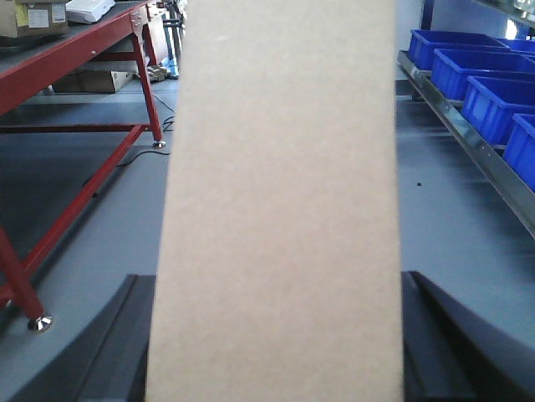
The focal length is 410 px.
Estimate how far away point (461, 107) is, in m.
1.963
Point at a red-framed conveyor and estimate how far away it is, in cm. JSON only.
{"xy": [58, 59], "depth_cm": 152.1}
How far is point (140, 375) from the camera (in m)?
0.073
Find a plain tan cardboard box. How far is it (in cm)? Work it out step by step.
Position in the image: (280, 202)
Endpoints: (165, 201), (396, 201)
Span in the image = 396 − 165 = 231 px
Actual span ≈ 4.4 cm
Depth = focal length × actual span / span in the image = 410 × 4.4 / 231 = 7.8 cm
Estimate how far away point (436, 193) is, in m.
1.971
